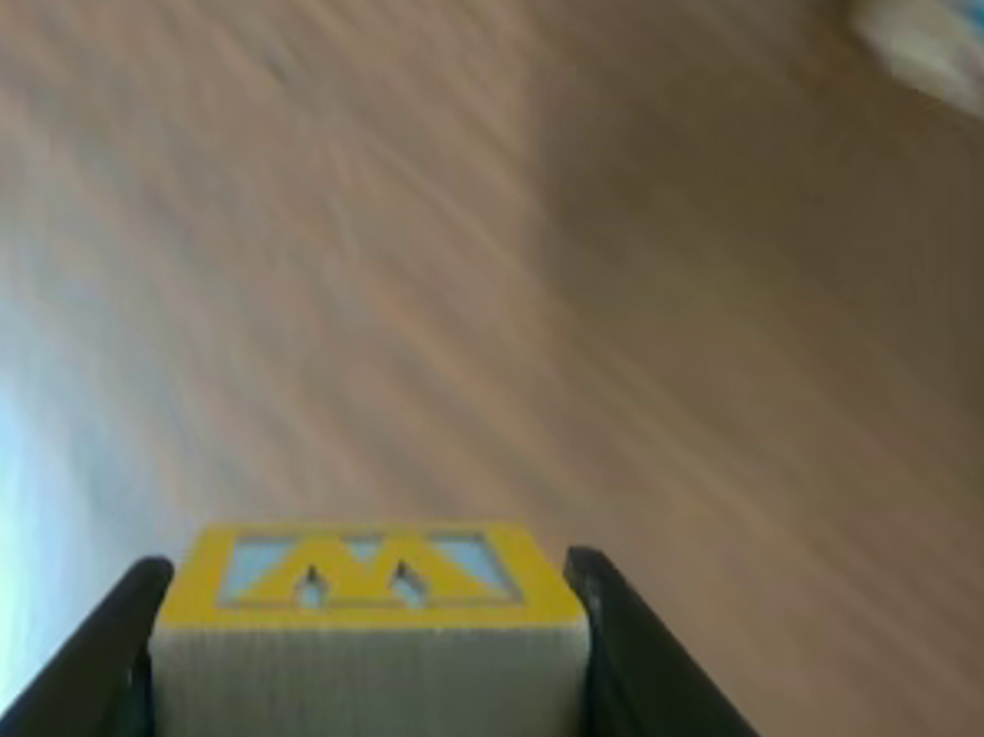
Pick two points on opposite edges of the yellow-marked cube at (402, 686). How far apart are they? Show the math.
Physical size: about 3.0 cm
Edges: (156, 690), (581, 684)
Apparent size = sqrt((581 - 156)^2 + (690 - 684)^2) = 425 px
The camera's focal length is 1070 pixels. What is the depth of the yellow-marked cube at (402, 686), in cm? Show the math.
Depth = focal length * physical size / apparent size = 1070 * 3.0 / 425 = 7.6 cm
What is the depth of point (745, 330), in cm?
21.8
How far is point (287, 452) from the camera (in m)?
0.21
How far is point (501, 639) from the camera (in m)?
0.07
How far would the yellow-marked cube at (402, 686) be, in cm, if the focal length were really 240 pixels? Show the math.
Depth = focal length * physical size / apparent size = 240 * 3.0 / 425 = 1.7 cm
